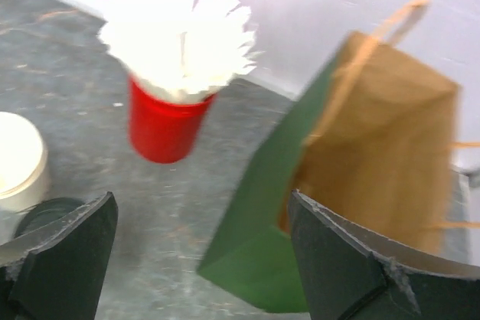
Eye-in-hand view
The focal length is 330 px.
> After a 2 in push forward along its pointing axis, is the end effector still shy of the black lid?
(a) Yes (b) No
(a) Yes
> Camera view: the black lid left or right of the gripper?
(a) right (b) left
(b) left
